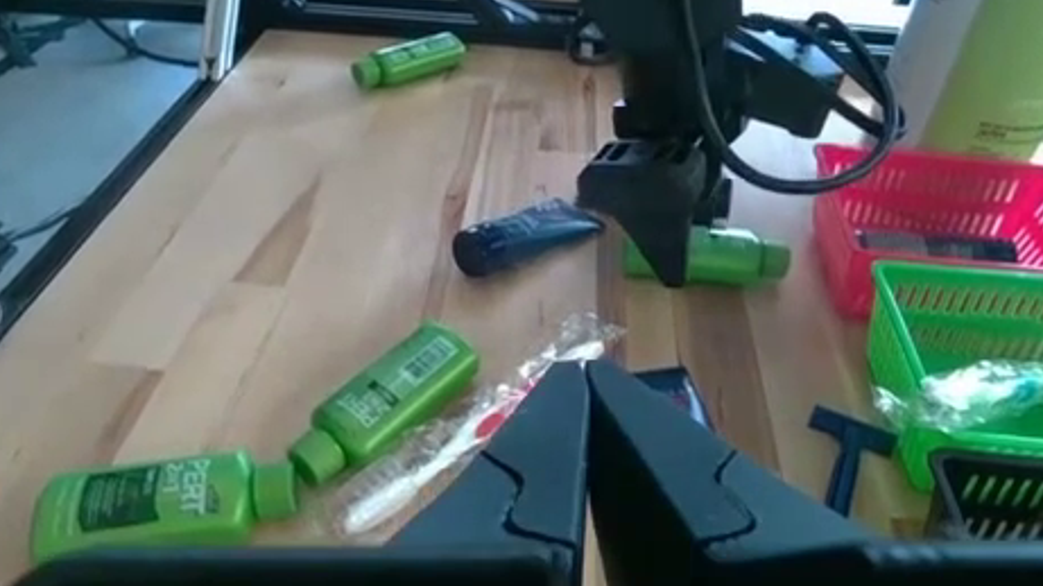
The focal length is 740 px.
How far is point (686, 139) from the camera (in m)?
0.37
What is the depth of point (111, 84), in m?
2.22
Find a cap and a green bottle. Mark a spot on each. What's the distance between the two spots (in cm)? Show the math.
Cap: at (274, 478), depth ≈ 30.3 cm
Green bottle: at (406, 385), depth ≈ 34.1 cm
Offset across the image ≈ 5.8 cm
Depth offset = 34.1 - 30.3 = 3.8 cm
Straight-line distance = √(offset across the image² + depth offset²) = √(5.8² + 3.8²) = 6.9 cm
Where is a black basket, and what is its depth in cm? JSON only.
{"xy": [1003, 496], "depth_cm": 29.6}
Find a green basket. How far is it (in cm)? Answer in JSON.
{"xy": [958, 315], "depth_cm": 38.5}
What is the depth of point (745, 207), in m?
0.51
